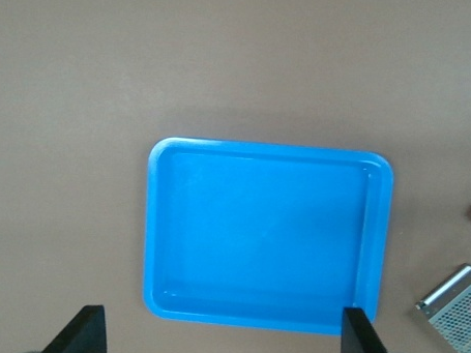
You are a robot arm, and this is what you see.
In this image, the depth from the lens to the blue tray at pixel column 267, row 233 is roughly 58.6 cm.
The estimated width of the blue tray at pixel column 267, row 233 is 33.2 cm.
